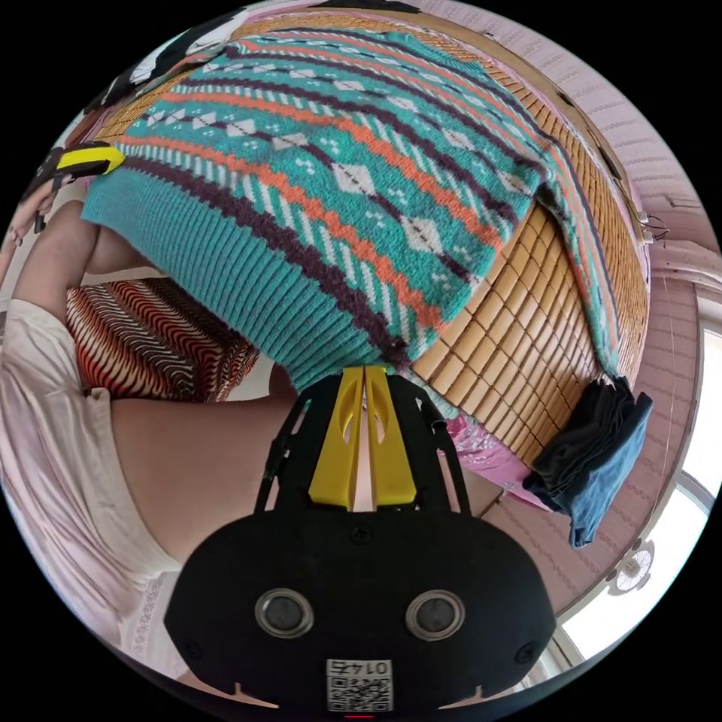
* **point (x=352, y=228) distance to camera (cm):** 14.6
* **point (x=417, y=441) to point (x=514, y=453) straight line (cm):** 28.3
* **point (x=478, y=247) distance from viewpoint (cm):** 15.3
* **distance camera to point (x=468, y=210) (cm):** 14.8
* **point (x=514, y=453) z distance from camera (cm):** 24.8
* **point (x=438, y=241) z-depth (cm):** 15.3
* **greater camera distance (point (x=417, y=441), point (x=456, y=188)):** point (x=456, y=188)
